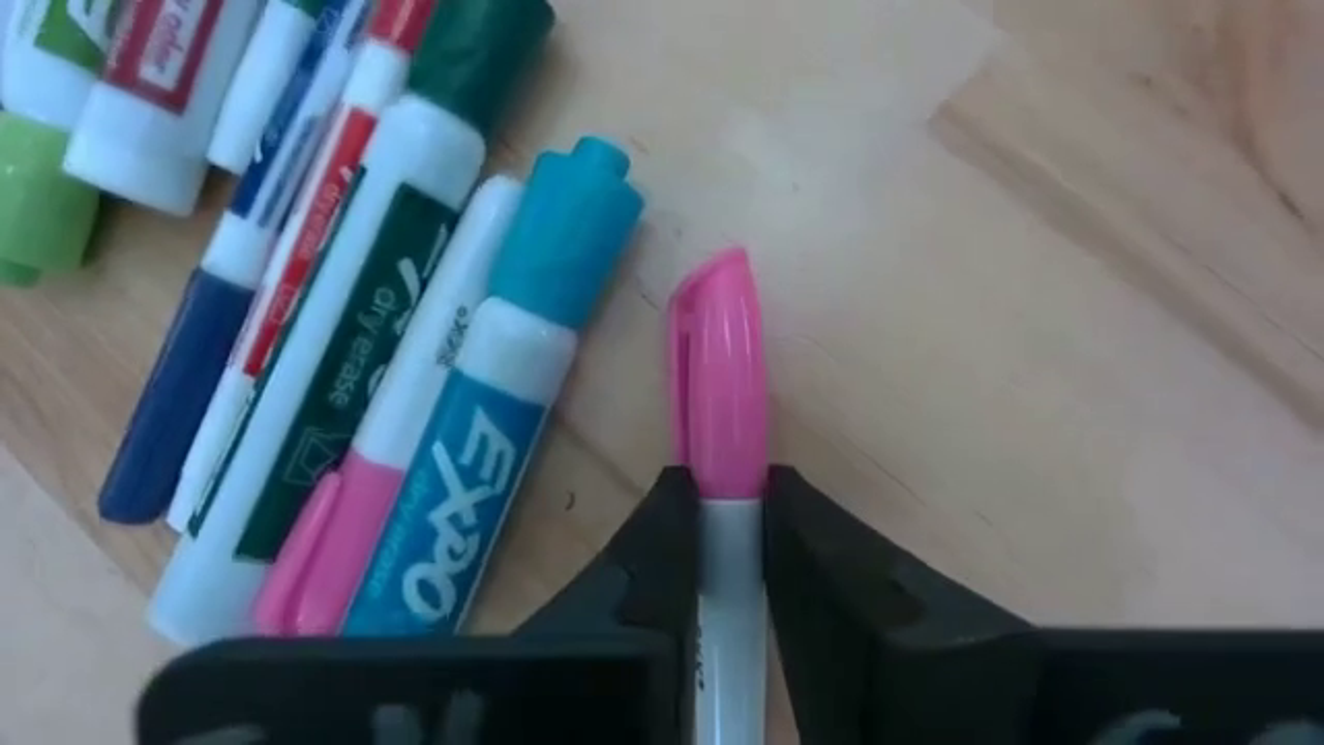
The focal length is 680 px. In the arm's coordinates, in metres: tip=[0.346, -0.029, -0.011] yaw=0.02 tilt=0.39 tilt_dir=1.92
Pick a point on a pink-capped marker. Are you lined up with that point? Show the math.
Pink-capped marker: at (718, 354)
Spot straight below the gripper: (730, 486)
Offset right in the picture ≈ -0.002 m
Offset up in the picture ≈ 0.022 m
Picture right, in the arm's axes = (cos(yaw), sin(yaw)) = (cos(0.02), sin(0.02)) = (1.000, 0.020)
Picture up, in the arm's axes = (-sin(yaw), cos(yaw)) = (-0.020, 1.000)
Move = offset right × picture right + offset up × picture up = -0.002 × (1.000, 0.020) + 0.022 × (-0.020, 1.000) = (-0.002, 0.022) m
New position = tip + move = (0.346, -0.029) + (-0.002, 0.022) = (0.344, -0.007) m
Length of the move = √((-0.002)² + 0.022²) = 0.022 m
Lined up (within 0.02 m)? 0.022 ≥ 0.02, so no
